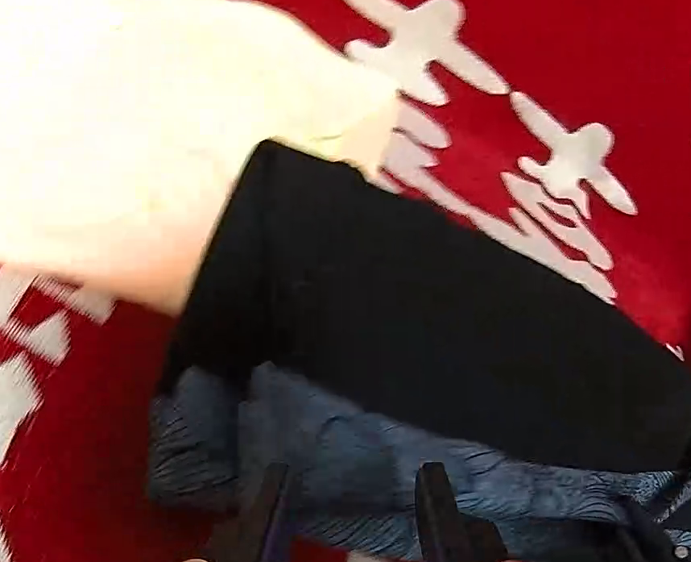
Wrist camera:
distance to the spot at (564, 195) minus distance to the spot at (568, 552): 25.7 cm.
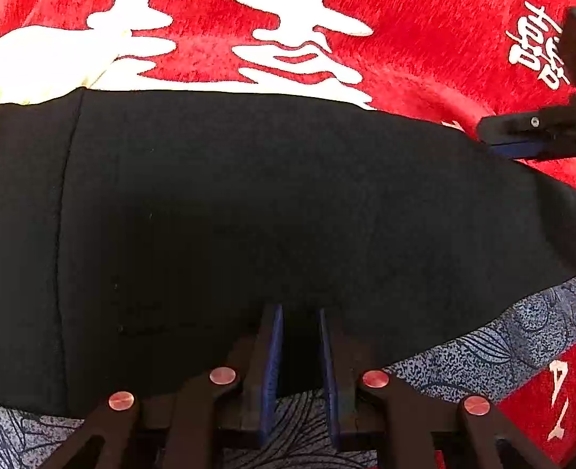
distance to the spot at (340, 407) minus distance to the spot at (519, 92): -37.3 cm.
